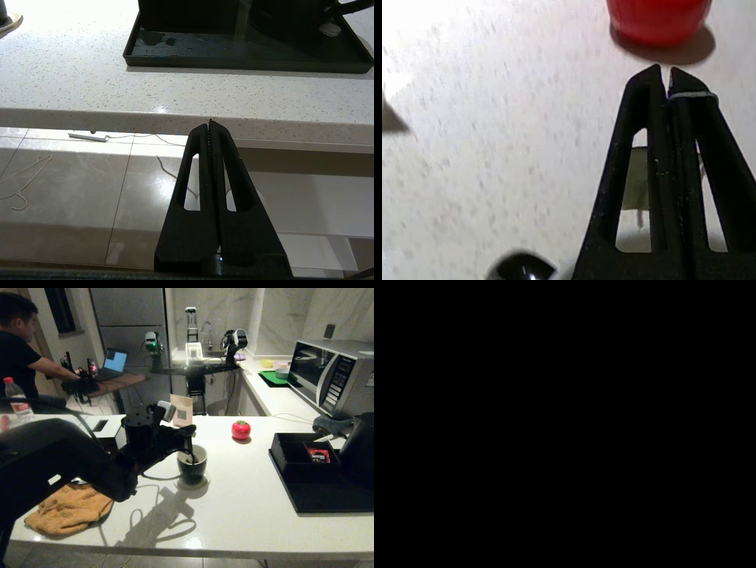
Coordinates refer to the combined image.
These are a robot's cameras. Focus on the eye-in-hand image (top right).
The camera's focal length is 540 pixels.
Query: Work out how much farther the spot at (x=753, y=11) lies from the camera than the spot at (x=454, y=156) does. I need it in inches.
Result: 4.6 inches.
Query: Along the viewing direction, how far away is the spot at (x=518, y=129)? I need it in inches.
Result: 13.1 inches.
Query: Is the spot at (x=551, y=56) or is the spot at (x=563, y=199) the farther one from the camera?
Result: The spot at (x=551, y=56).
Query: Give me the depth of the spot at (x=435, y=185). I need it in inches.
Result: 11.9 inches.
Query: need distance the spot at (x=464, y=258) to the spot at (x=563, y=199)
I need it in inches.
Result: 2.4 inches.
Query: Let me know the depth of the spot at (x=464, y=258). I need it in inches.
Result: 10.8 inches.
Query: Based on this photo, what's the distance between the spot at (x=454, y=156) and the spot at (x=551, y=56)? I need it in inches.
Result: 4.3 inches.
